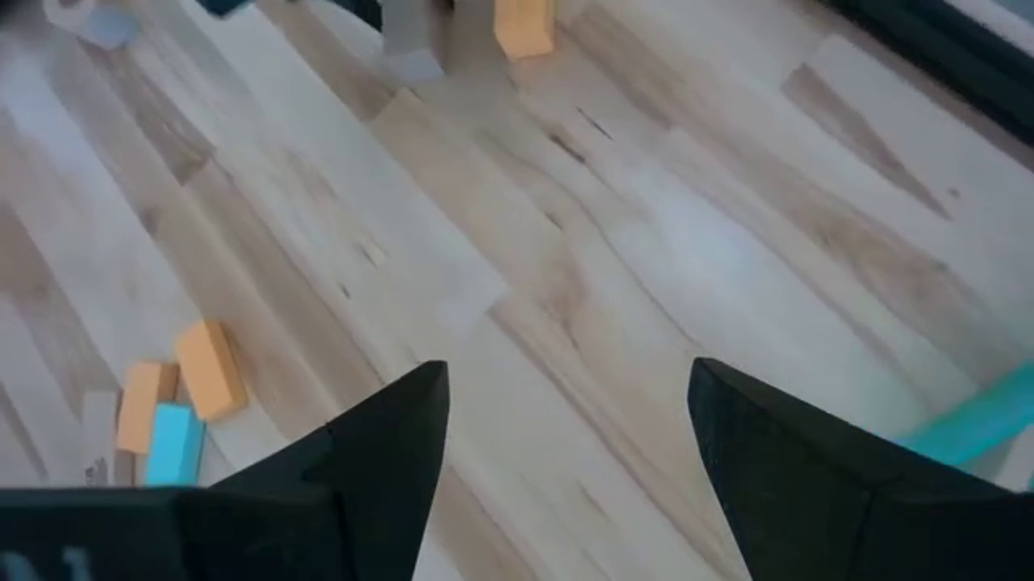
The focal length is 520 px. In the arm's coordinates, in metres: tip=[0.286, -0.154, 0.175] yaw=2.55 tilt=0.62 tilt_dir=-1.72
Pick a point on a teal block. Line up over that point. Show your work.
Teal block: pixel (173, 459)
Going straight down, the gripper lands at: (642, 392)
Offset right in the image: about -0.302 m
Offset up in the image: about -0.044 m
Image right, in the arm's axes = (cos(yaw), sin(yaw)) = (cos(2.55), sin(2.55)) = (-0.830, 0.558)
Image up, in the arm's axes = (-sin(yaw), cos(yaw)) = (-0.558, -0.830)
Move = offset right * image right + offset up * image up = -0.302 * (-0.830, 0.558) + (-0.044) * (-0.558, -0.830) = (0.275, -0.132) m
New position = tip + move = (0.286, -0.154) + (0.275, -0.132) = (0.561, -0.286) m
Distance to move = sqrt(0.275^2 + (-0.132)^2) = 0.305 m
Lined up before moving (within 0.02 m)? 0.305 >= 0.02, so no
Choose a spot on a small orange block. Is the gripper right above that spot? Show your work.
Small orange block: pixel (525, 25)
Going straight down, the gripper lands at: (642, 392)
Offset right in the image: about -0.052 m
Offset up in the image: about 0.203 m
Image right, in the arm's axes = (cos(yaw), sin(yaw)) = (cos(2.55), sin(2.55)) = (-0.830, 0.558)
Image up, in the arm's axes = (-sin(yaw), cos(yaw)) = (-0.558, -0.830)
Move = offset right * image right + offset up * image up = -0.052 * (-0.830, 0.558) + 0.203 * (-0.558, -0.830) = (-0.070, -0.198) m
New position = tip + move = (0.286, -0.154) + (-0.070, -0.198) = (0.216, -0.352) m
Distance to move = sqrt((-0.070)^2 + (-0.198)^2) = 0.210 m
Lined up (within 0.02 m)? 0.210 >= 0.02, so no
